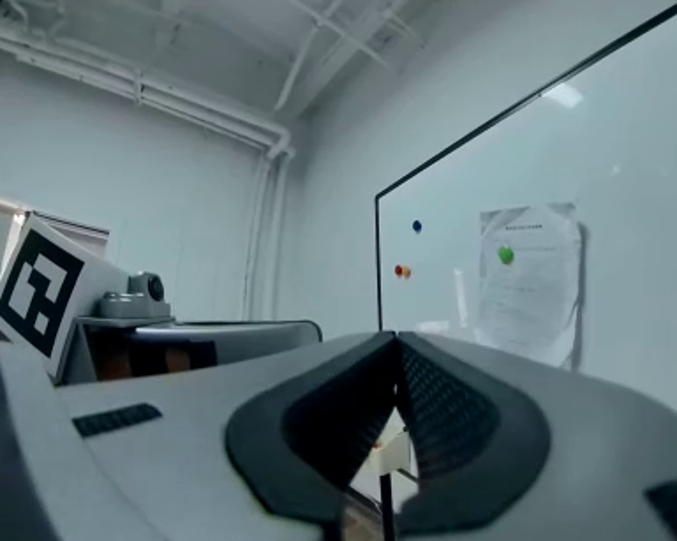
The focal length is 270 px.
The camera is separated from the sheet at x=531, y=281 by 0.399 m.
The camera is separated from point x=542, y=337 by 0.378 m.
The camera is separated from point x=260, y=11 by 1.527 m.
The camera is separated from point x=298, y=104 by 2.265 m.
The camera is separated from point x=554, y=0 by 0.581 m.
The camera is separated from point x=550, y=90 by 0.321 m.
